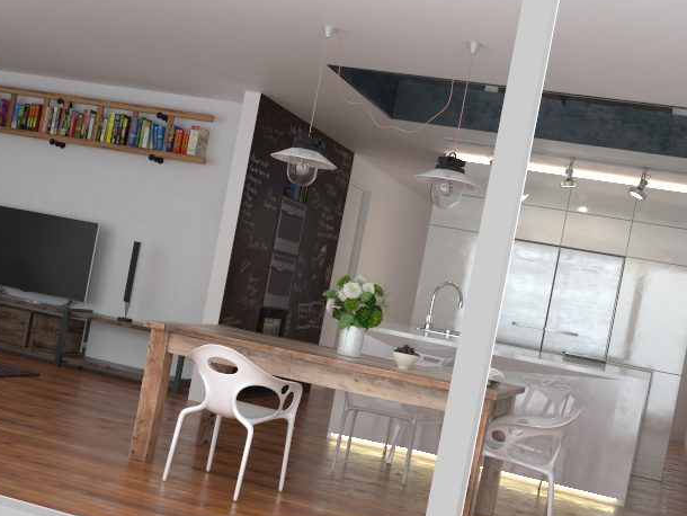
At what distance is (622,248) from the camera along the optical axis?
8521mm

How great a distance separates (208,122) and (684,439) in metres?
7.52

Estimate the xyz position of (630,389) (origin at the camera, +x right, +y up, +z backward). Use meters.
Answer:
(1.91, -0.87, -6.56)

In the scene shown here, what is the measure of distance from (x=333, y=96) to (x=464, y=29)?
251 centimetres

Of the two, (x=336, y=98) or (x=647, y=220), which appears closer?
(x=336, y=98)

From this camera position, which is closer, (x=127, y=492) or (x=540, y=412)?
(x=127, y=492)

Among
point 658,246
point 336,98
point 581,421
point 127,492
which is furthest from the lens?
point 658,246

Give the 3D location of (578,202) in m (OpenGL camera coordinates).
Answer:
(2.05, 0.49, -8.68)

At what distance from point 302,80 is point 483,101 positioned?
148cm

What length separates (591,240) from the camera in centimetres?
861

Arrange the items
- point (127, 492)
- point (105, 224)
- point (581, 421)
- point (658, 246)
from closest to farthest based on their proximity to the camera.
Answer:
point (127, 492) < point (581, 421) < point (658, 246) < point (105, 224)

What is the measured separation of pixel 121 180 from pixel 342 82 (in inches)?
111

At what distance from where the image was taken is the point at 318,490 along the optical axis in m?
5.30

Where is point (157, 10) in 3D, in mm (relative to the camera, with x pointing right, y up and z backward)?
(-1102, 1461, -6049)

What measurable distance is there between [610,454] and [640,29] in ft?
10.1

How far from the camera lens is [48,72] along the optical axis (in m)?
9.06

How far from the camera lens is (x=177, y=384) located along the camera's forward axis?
8221 millimetres

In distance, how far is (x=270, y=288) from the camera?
8.84m

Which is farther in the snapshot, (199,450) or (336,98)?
(336,98)

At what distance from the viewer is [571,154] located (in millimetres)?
8032

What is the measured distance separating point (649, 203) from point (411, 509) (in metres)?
4.34

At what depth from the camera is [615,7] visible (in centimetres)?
437

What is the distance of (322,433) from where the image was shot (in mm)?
7485
